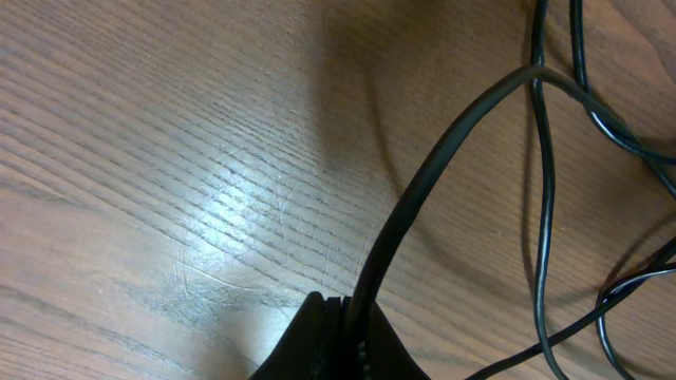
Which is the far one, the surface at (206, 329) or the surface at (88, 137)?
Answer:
The surface at (206, 329)
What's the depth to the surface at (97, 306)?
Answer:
Approximately 0.189 metres
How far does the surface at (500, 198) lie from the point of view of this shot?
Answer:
Approximately 0.183 metres
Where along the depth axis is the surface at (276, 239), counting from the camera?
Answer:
Approximately 0.182 metres
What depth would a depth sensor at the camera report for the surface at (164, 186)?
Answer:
Approximately 0.171 metres
